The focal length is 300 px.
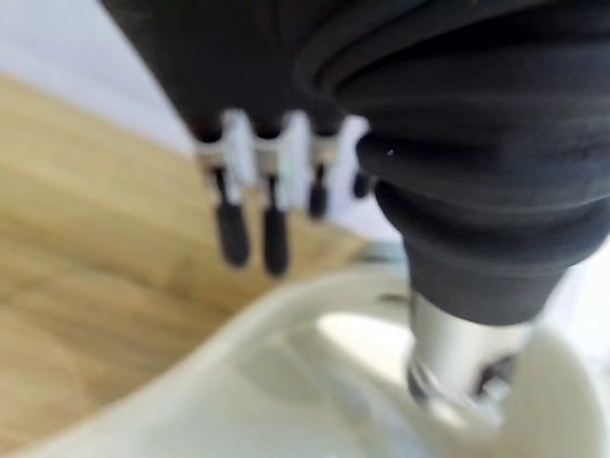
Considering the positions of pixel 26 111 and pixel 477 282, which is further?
pixel 26 111

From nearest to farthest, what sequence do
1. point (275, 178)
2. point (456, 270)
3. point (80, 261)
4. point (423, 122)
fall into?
point (423, 122) < point (456, 270) < point (275, 178) < point (80, 261)

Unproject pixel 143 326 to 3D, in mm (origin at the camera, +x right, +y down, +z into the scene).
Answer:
(-115, 55, 205)

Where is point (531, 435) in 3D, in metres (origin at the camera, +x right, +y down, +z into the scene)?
(0.127, 0.110, 0.173)

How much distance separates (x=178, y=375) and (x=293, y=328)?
78 millimetres

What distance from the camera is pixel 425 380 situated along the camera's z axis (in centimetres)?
12.8

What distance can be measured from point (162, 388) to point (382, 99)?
0.630 feet

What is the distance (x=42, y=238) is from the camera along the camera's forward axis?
0.20 metres

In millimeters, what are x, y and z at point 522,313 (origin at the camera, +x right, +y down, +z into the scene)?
(66, 21, 94)

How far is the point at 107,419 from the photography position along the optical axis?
160 mm

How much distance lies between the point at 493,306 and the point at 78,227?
250 millimetres

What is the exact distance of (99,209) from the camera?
216mm

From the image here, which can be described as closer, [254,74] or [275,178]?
[254,74]

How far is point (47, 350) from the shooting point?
0.599 ft

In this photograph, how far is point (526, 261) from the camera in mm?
74

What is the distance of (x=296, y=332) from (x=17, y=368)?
16.8 centimetres

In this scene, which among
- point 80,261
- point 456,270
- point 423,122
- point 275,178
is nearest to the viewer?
point 423,122

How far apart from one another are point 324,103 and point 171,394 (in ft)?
0.58

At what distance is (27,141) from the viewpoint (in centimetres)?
21.2

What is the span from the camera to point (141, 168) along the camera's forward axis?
0.23 m

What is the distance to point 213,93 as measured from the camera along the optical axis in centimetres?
8.6

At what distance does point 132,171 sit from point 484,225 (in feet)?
0.80

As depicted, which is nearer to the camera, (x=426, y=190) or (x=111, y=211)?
(x=426, y=190)
